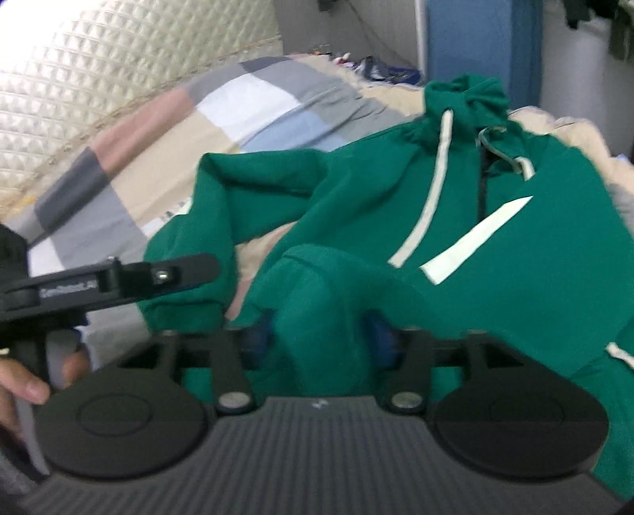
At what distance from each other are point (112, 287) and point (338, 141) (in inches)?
19.33

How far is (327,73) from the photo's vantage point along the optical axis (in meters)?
0.719

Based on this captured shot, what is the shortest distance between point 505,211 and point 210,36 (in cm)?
100.3

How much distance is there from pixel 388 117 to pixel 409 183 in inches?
11.89

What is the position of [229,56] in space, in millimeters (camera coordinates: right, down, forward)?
(-332, -684, 842)

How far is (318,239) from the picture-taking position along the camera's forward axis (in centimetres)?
30.9

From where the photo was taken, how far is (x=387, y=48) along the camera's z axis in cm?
122.4

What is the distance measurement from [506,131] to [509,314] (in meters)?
0.345

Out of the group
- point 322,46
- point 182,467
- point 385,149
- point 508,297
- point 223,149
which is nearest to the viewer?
point 182,467

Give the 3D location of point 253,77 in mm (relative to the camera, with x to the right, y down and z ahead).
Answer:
(-177, -431, 633)

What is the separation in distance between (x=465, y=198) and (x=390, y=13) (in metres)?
1.286

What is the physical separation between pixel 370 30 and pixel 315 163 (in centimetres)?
131.1

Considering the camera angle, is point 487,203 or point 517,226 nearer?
point 517,226

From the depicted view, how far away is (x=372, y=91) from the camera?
2.305 feet

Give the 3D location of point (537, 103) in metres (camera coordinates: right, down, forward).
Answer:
(1.660, -1.134, 1.638)

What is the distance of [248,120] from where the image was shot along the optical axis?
566 mm

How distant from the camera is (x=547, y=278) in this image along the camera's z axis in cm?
22.1

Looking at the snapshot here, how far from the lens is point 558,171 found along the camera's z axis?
29.9 cm

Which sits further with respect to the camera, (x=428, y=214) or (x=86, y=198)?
(x=86, y=198)

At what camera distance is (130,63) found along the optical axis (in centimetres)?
60.5

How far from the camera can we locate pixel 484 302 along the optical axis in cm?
23.4

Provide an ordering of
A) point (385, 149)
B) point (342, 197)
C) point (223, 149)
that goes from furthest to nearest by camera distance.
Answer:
point (223, 149), point (385, 149), point (342, 197)

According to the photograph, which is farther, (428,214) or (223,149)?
(223,149)
